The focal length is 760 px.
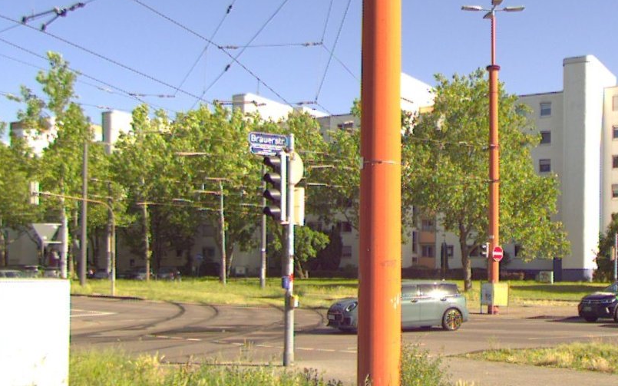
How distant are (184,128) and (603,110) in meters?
39.1

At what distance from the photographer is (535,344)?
1357 cm

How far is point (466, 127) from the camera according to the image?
53.8 m

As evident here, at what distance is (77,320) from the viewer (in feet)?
84.2

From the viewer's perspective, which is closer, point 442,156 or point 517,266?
point 442,156

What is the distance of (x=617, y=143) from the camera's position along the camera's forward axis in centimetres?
7010

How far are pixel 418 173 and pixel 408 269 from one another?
87.5ft

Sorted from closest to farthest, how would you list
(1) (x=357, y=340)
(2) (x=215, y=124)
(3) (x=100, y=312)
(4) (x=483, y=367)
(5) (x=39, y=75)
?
1. (1) (x=357, y=340)
2. (4) (x=483, y=367)
3. (3) (x=100, y=312)
4. (5) (x=39, y=75)
5. (2) (x=215, y=124)

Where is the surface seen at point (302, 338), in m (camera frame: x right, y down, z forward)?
(-0.12, 3.31, 17.96)

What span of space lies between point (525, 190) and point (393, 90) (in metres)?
49.3

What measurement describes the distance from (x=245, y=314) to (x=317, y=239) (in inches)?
1948

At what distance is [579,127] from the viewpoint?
68.4 m

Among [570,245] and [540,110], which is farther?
[540,110]

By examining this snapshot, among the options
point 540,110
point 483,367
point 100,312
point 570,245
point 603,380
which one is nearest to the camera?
point 603,380

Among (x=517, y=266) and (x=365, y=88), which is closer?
(x=365, y=88)

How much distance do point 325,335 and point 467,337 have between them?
11.8 ft

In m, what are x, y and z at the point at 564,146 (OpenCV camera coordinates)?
(24.03, -4.33, 69.05)

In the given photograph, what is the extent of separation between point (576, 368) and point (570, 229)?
197ft

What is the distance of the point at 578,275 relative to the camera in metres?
62.1

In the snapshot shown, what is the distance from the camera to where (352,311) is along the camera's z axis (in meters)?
7.62

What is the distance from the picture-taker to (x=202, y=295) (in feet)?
130

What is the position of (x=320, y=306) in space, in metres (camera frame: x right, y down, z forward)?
(0.54, 4.62, 31.92)

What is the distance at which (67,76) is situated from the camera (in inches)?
1955
